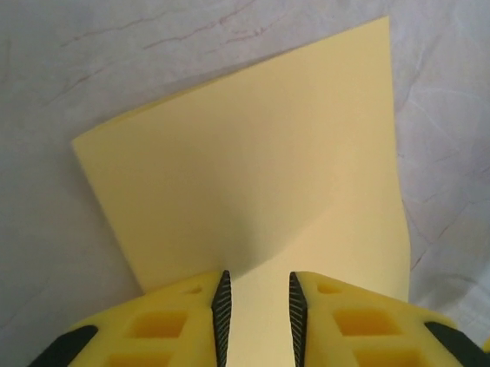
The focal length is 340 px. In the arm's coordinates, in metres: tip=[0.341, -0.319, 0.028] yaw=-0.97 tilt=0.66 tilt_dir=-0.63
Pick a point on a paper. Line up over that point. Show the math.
Paper: pixel (261, 185)
Where the gripper would land: (243, 275)
Offset right in the image ≈ 0.006 m
Offset up in the image ≈ 0.026 m
Image right, in the arm's axes = (cos(yaw), sin(yaw)) = (cos(-0.97), sin(-0.97)) = (0.565, -0.825)
Image up, in the arm's axes = (-sin(yaw), cos(yaw)) = (0.825, 0.565)
Move = offset right * image right + offset up * image up = 0.006 * (0.565, -0.825) + 0.026 * (0.825, 0.565) = (0.025, 0.010) m
Goal = tip + move = (0.341, -0.319) + (0.025, 0.010) = (0.366, -0.309) m
Distance to move = sqrt(0.025^2 + 0.010^2) = 0.027 m
Lined up already (within 0.02 m)? 0.027 >= 0.02, so no
